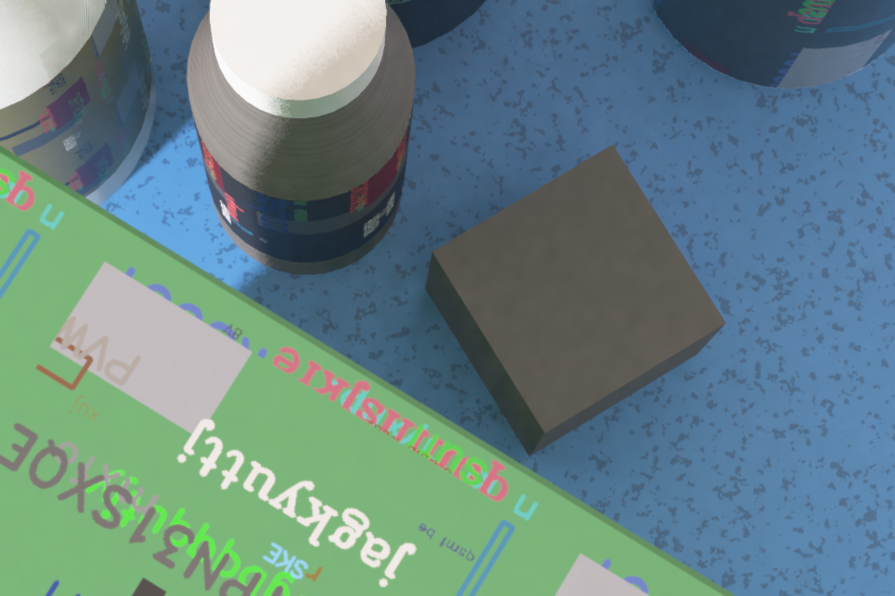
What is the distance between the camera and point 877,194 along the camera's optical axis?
22.77 inches

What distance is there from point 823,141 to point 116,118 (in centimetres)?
16.0

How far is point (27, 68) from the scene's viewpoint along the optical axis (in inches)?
17.73

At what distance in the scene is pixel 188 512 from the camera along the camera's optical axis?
0.935ft

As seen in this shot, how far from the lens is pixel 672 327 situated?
527mm

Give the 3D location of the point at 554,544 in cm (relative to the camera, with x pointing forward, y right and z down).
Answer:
(28.6, 1.2, 2.7)

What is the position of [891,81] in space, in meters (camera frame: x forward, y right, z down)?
(0.583, 0.099, -0.048)

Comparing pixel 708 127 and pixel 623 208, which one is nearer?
pixel 623 208

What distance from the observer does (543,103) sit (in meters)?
0.579

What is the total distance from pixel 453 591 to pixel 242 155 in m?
0.203

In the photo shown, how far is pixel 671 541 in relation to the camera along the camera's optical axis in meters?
0.563

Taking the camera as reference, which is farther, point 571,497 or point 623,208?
point 623,208

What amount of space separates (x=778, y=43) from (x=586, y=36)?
0.054 m

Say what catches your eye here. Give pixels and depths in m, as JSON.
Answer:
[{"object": "bottle", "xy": [303, 126], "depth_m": 0.460}]

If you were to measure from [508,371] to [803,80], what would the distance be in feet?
0.332

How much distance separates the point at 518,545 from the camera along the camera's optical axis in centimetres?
28.6

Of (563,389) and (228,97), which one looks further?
(563,389)

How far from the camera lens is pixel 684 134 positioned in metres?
0.579
